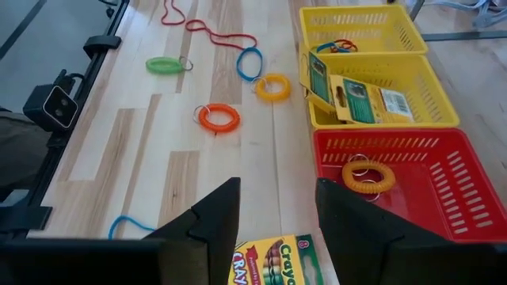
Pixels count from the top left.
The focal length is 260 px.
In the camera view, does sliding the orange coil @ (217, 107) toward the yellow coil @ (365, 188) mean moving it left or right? Right
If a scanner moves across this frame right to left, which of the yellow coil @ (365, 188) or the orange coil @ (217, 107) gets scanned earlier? The yellow coil
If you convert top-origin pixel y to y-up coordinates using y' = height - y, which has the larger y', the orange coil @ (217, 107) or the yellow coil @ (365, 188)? The orange coil
